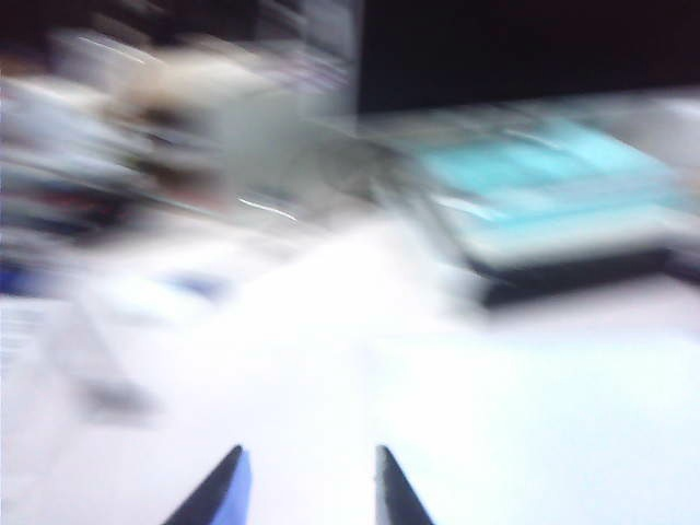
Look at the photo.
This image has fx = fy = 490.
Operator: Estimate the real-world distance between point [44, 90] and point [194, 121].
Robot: 20.6 cm
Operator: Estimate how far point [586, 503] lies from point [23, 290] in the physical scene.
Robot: 50.1 cm
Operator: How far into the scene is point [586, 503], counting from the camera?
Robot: 34.5 cm
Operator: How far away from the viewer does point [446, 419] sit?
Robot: 39.3 cm
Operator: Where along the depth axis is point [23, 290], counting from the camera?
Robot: 46.0 cm
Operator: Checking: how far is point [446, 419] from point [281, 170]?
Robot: 37.2 cm
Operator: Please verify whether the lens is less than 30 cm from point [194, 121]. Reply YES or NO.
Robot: NO
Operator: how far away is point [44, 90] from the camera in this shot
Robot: 60.4 cm
